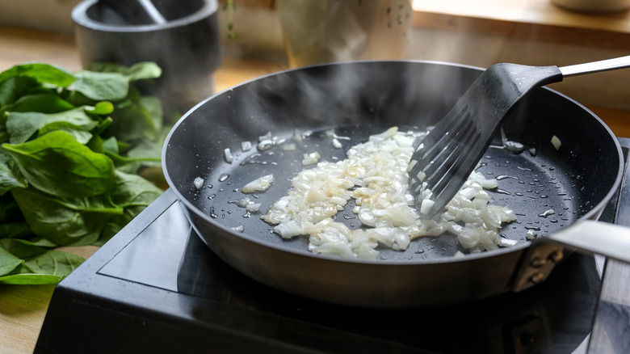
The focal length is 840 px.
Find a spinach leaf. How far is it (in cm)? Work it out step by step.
Position in the image: (66, 216)
Edge pixels: (19, 208), (121, 214)
Size in the image = √((121 − 19)² + (214 − 208)²) = 102 px
Actual size ≈ 7.1 cm
Distance from the camera = focal length × actual size / size in the image = 840 × 7.1 / 102 = 58.5 cm
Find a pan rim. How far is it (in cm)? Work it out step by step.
Position in the image: (364, 260)
Edge pixels: (164, 173), (616, 186)
Size in the image = √((616 − 164)² + (186 − 173)²) = 452 px
Actual size ≈ 24.1 cm
Distance from the camera = focal length × actual size / size in the image = 840 × 24.1 / 452 = 44.8 cm
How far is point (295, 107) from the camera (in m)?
0.66
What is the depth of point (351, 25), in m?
0.70
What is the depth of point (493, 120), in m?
0.51
